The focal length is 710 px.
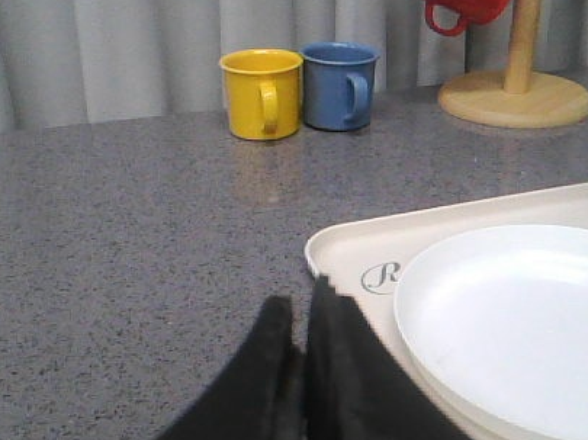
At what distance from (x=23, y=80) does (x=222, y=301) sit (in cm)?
37.8

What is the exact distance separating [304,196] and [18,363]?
0.241 meters

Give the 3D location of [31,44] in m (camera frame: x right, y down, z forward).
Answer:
(-0.243, -0.163, 0.662)

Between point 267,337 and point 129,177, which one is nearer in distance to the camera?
point 267,337

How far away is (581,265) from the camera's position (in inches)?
16.84

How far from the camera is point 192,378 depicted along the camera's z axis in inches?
14.22

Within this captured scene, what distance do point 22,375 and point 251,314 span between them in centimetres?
12.4

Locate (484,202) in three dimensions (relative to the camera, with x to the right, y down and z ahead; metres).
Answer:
(0.133, -0.012, 0.495)

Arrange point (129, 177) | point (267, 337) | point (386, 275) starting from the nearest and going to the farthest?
point (267, 337) < point (386, 275) < point (129, 177)

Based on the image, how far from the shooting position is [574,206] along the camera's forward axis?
50.9cm

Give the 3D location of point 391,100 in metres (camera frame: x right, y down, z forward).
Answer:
(0.101, -0.124, 0.734)

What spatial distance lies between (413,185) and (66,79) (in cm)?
35.3

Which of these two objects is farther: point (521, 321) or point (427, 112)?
point (427, 112)

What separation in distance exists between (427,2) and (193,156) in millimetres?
254

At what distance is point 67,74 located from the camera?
2.233 feet

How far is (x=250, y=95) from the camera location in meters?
0.618

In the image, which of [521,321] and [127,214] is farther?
[127,214]

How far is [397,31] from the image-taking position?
29.40 inches

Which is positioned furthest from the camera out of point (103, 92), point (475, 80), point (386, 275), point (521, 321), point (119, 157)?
point (475, 80)

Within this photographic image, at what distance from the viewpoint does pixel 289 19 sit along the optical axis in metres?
0.710

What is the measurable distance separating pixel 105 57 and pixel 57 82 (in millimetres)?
54

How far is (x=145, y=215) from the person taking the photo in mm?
520

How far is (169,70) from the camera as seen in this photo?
0.703m
